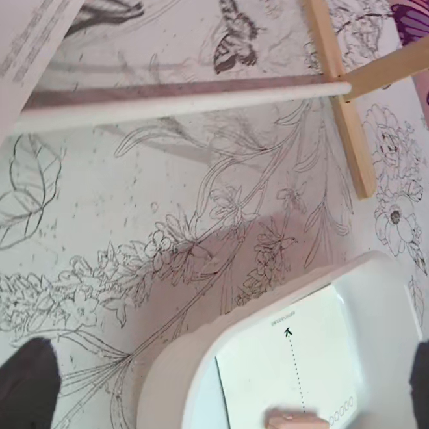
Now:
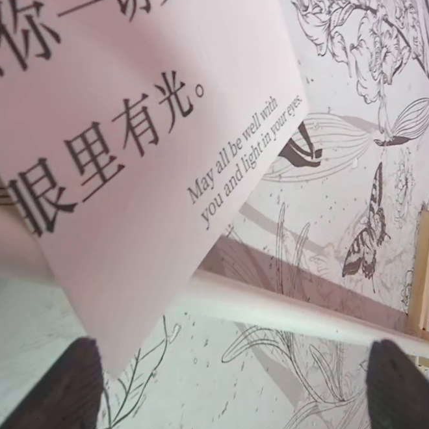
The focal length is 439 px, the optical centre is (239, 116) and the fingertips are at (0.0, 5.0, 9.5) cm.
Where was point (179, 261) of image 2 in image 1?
[5, 106]
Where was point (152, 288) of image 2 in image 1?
out of view
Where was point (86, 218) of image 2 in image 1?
out of view
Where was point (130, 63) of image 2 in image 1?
out of view
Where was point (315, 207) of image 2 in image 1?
[156, 41]
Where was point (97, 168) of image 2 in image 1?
out of view
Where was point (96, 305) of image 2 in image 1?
out of view
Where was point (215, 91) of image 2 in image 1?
out of view
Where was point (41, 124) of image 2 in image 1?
out of view
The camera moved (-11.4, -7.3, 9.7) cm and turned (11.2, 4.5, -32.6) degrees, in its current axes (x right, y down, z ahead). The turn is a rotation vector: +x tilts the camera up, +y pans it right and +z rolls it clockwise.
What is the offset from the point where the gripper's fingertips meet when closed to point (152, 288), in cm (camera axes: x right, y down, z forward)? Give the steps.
Same point in image 1: out of view, so can't triangulate
Estimated depth ≈ 12.0 cm
Right of the camera ≈ -2.4 cm
Down from the camera ≈ 4.4 cm
From the fingertips = (right, down, depth) - fingertips = (-2.4, 4.4, 12.0) - (0.0, 5.0, 9.5) = (-2.4, -0.6, 2.5) cm
Between the fingers? no
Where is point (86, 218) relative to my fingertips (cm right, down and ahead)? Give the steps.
Same point in image 1: out of view, so can't triangulate
Estimated depth ≈ 10.6 cm
Right of the camera ≈ -3.7 cm
Down from the camera ≈ 2.3 cm
From the fingertips = (right, down, depth) - fingertips = (-3.7, 2.3, 10.6) - (0.0, 5.0, 9.5) = (-3.7, -2.7, 1.1) cm
Between the fingers? no
